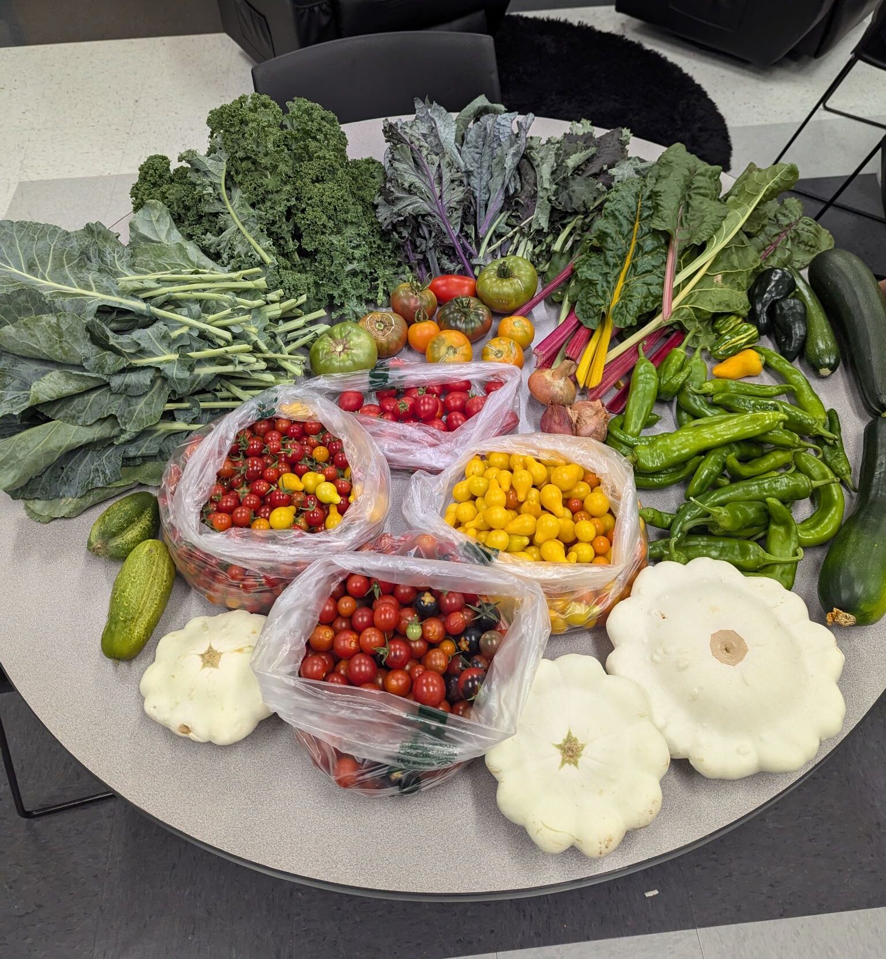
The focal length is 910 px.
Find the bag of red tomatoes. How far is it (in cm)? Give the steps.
Location: (401, 666)
Edge pixels: (260, 684), (545, 644)
Apparent span = √((545 − 260)² + (684 − 644)²) = 288 px
Physical span ≈ 26.1 cm
Distance = focal length × physical span / apparent span = 910 × 26.1 / 288 = 82.5 cm
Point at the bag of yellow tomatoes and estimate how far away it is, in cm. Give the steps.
Location: (541, 519)
Edge pixels: (416, 473), (644, 561)
Apparent span = √((644 − 416)² + (561 − 473)²) = 244 px
Physical span ≈ 25.2 cm
Distance = focal length × physical span / apparent span = 910 × 25.2 / 244 = 94.0 cm
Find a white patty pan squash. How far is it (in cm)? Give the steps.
Location: (729, 667)
Edge pixels: (631, 591), (821, 740)
Apparent span = √((821 − 631)² + (740 − 591)²) = 241 px
Physical span ≈ 22.7 cm
Distance = focal length × physical span / apparent span = 910 × 22.7 / 241 = 85.7 cm
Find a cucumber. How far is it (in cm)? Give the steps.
Location: (137, 599)
Edge pixels: (116, 659), (159, 540)
Apparent span = √((159 − 116)² + (659 − 540)²) = 127 px
Physical span ≈ 12.4 cm
Distance = focal length × physical span / apparent span = 910 × 12.4 / 127 = 88.9 cm
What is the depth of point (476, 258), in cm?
122.4
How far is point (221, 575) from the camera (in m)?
0.91
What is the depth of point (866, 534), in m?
0.95
